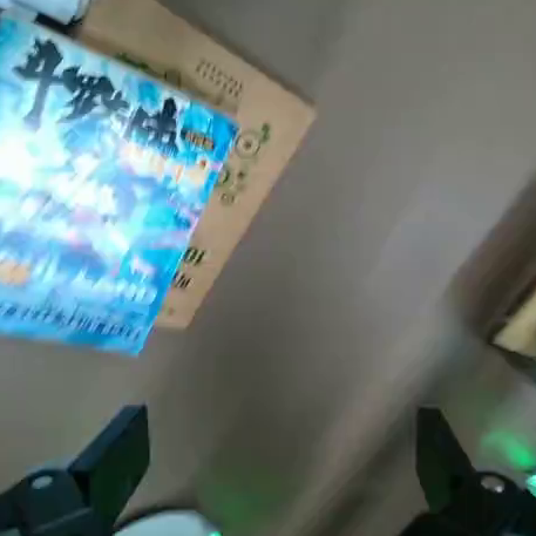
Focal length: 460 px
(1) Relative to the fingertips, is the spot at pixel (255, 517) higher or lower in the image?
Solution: Lower
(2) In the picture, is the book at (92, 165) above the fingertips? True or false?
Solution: True
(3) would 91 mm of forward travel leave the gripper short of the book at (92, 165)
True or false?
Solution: True
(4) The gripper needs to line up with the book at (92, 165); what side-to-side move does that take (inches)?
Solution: left by 5.4
